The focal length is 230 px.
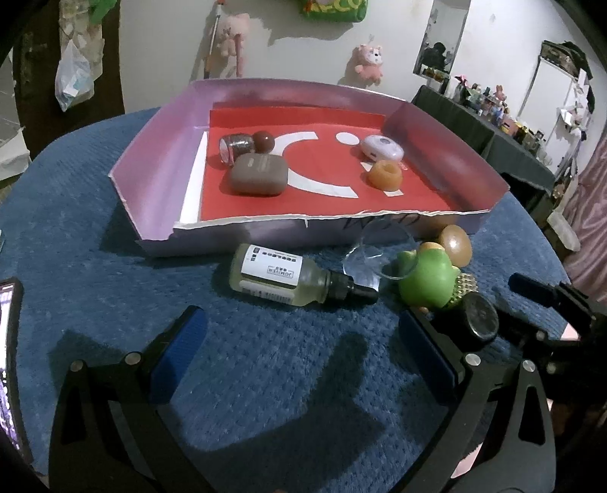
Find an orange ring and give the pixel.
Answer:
(384, 174)

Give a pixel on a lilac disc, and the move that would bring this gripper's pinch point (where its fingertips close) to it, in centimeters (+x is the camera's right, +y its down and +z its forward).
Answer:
(381, 147), offset (9.3, -14.4, 11.4)

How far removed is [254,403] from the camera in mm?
95

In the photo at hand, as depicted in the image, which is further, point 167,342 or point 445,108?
point 445,108

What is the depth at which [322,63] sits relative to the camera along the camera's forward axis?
1015 mm

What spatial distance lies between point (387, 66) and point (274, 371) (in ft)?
5.072

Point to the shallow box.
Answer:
(160, 160)

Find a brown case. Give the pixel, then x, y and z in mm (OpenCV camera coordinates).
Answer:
[258,174], at (-35, -55, 182)

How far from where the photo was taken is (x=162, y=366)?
0.207 feet

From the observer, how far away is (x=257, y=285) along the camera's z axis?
0.120 metres

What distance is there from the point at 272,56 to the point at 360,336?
4.374 ft

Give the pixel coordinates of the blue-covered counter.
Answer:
[95,196]

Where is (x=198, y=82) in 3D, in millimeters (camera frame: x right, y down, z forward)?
(-128, -200, 221)

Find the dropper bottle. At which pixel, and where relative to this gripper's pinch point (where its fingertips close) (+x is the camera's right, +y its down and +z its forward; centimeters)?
[281,278], offset (-1.0, -1.7, -1.2)

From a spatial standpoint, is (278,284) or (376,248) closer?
(278,284)

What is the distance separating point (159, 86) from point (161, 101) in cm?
10.2

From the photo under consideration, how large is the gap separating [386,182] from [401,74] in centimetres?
140.6

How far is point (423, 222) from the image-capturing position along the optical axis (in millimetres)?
156

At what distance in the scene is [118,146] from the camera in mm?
227

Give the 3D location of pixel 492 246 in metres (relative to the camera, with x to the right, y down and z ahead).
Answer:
(0.220, 0.004, 0.203)

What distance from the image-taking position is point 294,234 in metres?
0.138

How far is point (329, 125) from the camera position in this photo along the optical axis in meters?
0.302

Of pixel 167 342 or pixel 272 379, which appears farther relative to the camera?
pixel 272 379
